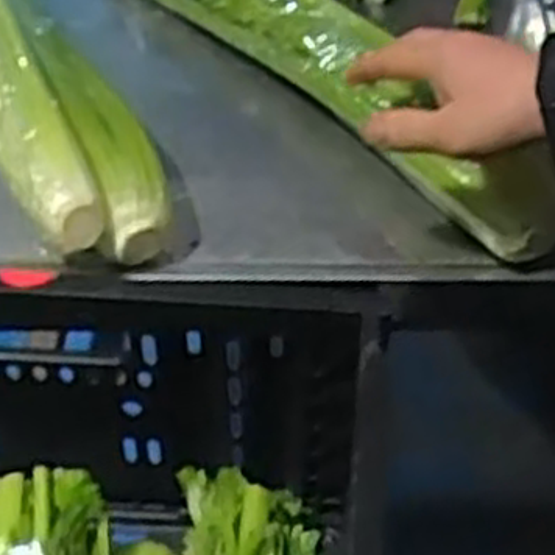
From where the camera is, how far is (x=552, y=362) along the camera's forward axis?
151.0 centimetres

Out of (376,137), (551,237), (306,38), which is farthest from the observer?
(306,38)

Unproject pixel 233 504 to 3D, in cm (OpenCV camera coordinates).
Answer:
(-2.1, 11.2, 55.4)

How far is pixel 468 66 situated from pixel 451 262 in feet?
0.444

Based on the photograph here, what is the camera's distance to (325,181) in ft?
2.273

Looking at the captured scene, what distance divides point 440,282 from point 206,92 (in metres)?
0.232

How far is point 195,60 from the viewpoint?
79.1cm

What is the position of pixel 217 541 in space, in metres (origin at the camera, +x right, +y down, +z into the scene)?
(-0.029, 0.131, 0.557)

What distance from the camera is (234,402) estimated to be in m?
0.654

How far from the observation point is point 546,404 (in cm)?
150.8

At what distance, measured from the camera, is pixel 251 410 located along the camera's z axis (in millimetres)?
660

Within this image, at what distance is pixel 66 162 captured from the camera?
0.609m

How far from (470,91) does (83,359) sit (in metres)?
0.272

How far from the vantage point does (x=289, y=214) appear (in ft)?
2.194

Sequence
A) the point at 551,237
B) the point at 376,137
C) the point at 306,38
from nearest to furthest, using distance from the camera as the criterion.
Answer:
the point at 376,137 < the point at 551,237 < the point at 306,38

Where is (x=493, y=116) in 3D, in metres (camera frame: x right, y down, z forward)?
(0.108, -0.081, 0.533)

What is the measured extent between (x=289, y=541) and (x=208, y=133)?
304 millimetres

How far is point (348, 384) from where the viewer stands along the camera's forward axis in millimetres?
645

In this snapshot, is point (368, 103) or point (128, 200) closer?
point (128, 200)

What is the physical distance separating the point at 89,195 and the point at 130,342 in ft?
0.293

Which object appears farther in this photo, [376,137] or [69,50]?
[69,50]

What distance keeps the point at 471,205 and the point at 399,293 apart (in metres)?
0.068

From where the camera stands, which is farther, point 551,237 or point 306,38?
point 306,38
